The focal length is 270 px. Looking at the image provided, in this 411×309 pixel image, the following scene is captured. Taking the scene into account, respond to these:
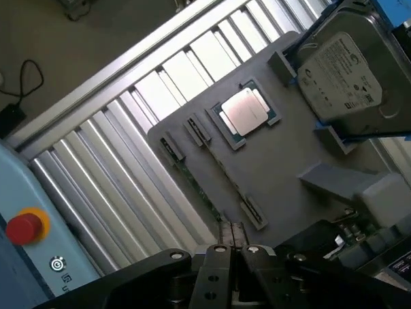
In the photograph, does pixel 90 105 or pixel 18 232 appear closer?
pixel 18 232

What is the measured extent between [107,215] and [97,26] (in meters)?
1.088

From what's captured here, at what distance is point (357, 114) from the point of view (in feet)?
0.743

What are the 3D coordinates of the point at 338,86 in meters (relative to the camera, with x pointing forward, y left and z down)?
(0.225, -0.113, -0.057)

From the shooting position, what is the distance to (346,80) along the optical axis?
0.211 m

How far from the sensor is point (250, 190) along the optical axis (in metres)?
0.308

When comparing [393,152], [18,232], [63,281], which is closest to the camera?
[18,232]

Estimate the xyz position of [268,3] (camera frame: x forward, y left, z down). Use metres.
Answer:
(0.308, -0.072, -0.175)

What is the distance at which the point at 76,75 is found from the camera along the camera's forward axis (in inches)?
45.64

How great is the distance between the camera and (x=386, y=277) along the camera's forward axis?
284 millimetres

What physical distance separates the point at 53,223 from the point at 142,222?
94 mm

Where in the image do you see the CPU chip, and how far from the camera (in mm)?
(246, 114), 291 mm

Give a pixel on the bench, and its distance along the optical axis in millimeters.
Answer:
[160, 91], 314 millimeters

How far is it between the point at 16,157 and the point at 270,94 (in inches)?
11.23

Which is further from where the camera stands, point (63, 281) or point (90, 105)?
point (90, 105)

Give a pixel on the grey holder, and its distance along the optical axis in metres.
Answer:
(338, 183), 0.224 metres

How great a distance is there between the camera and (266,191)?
30.8 cm

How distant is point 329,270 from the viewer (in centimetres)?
9.4

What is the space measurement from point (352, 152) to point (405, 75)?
159 millimetres

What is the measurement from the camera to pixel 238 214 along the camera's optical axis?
0.309m
